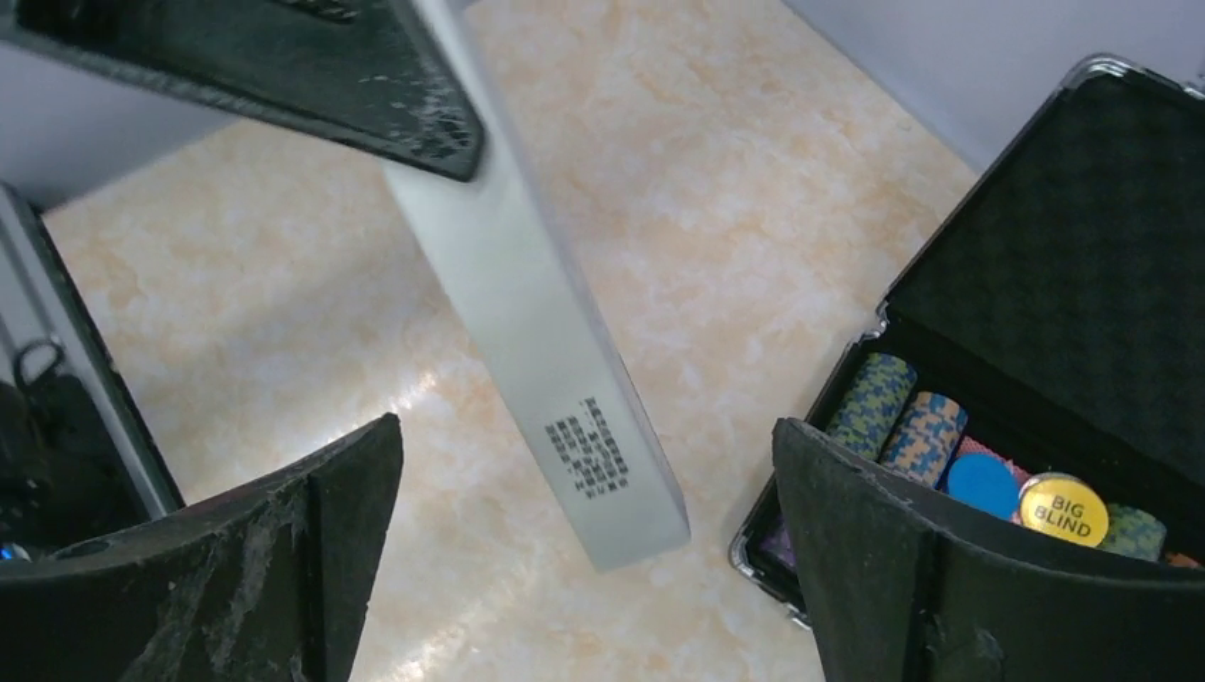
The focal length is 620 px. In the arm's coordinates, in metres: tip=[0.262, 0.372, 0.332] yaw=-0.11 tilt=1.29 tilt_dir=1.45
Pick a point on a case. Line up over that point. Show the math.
Case: at (1043, 309)
Spot straight below the gripper: (585, 439)
Error right in the image ≈ 0.313 m
Error up in the image ≈ 0.149 m
Image right, in the arm's axes = (cos(yaw), sin(yaw)) = (cos(-0.11), sin(-0.11)) = (0.994, -0.110)
Image up, in the arm's axes = (-sin(yaw), cos(yaw)) = (0.110, 0.994)
Move = error right × image right + error up × image up = 0.313 × (0.994, -0.110) + 0.149 × (0.110, 0.994) = (0.328, 0.114) m
New position = tip + move = (0.262, 0.372) + (0.328, 0.114) = (0.590, 0.486) m
Distance to move = √(0.328² + 0.114²) = 0.347 m
Lined up before the move (within 0.02 m)? 0.347 ≥ 0.02, so no
